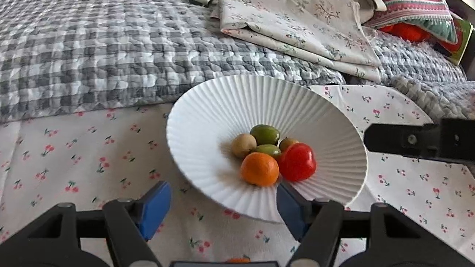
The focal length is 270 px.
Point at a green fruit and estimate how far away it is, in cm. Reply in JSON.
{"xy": [265, 133], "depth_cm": 29.8}
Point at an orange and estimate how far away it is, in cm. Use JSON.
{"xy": [259, 168], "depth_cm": 24.2}
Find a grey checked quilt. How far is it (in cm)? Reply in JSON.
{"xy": [85, 45], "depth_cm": 33.0}
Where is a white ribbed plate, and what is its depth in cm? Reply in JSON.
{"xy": [222, 108], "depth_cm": 32.8}
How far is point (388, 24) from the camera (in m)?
0.561
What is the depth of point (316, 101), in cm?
34.2
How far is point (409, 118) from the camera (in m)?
0.372
